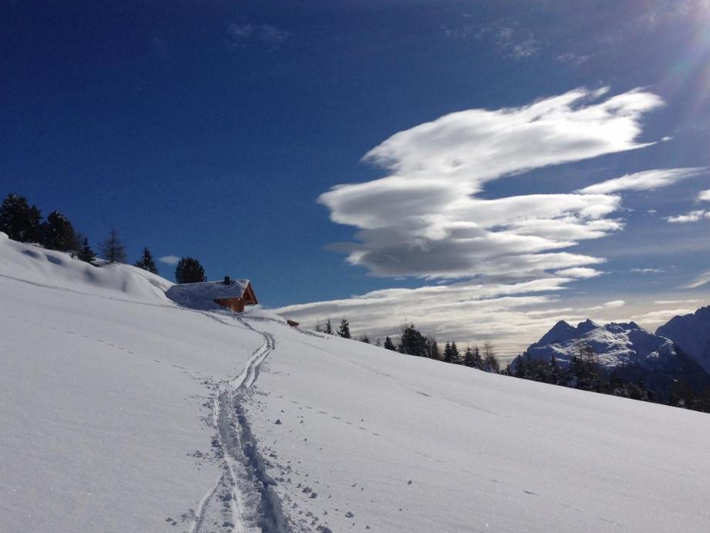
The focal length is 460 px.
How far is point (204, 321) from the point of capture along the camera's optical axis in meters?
30.6

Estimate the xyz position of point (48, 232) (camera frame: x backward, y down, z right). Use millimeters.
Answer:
(-74442, -5253, -48693)

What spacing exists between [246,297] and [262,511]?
54548 millimetres

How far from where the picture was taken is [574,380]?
79.0 meters

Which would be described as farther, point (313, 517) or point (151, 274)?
point (151, 274)

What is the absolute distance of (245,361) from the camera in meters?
19.2

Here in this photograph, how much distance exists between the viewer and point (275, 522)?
603 cm

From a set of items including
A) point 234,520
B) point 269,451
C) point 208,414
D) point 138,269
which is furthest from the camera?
point 138,269

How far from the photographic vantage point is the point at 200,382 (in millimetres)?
13771

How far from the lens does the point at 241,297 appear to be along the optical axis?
2212 inches

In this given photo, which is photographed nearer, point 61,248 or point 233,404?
point 233,404

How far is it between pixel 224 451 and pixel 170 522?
281 centimetres

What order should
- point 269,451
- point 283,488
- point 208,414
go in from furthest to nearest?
point 208,414 > point 269,451 > point 283,488

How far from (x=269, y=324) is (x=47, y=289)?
1461cm

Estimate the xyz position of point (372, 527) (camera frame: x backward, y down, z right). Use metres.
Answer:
(-6.22, 3.53, 0.24)

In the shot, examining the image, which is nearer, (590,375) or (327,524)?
(327,524)

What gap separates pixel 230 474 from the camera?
7.40 m

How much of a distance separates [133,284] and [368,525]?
205 feet

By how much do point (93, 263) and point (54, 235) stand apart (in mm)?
11641

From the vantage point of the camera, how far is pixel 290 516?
618 cm

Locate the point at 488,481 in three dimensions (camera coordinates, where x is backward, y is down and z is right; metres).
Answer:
(-8.77, 4.12, 2.57)

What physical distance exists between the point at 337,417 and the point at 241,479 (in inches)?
213

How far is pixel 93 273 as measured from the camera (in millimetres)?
59266
